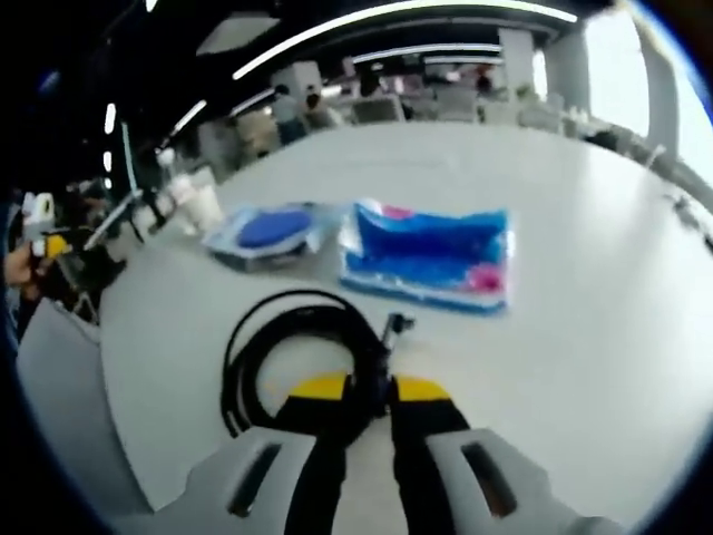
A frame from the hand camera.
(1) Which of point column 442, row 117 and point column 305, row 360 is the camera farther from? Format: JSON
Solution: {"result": "point column 442, row 117"}
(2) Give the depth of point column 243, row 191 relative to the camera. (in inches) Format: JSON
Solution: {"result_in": 19.5}
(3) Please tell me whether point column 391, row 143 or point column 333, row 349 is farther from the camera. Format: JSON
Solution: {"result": "point column 391, row 143"}
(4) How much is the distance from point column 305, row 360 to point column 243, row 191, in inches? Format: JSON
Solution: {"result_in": 20.0}
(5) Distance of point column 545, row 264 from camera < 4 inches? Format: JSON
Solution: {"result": false}
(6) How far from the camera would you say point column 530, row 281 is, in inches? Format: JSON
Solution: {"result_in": 6.1}
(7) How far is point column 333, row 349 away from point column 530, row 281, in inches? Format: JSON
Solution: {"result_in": 6.1}
